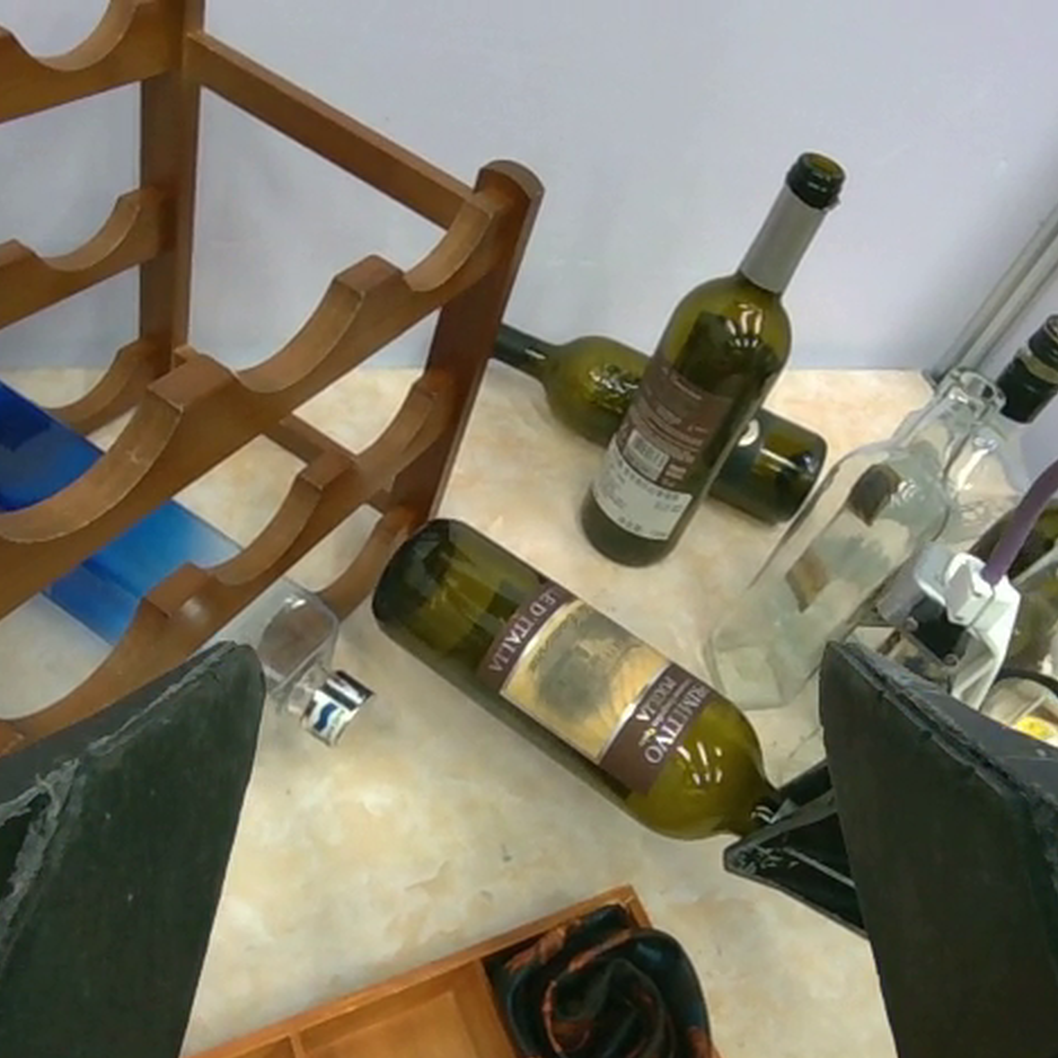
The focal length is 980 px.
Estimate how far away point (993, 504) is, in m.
0.540
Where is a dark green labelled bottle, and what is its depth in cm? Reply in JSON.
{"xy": [723, 348], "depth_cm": 56.5}
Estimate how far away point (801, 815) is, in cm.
43.0
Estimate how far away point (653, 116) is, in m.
0.686
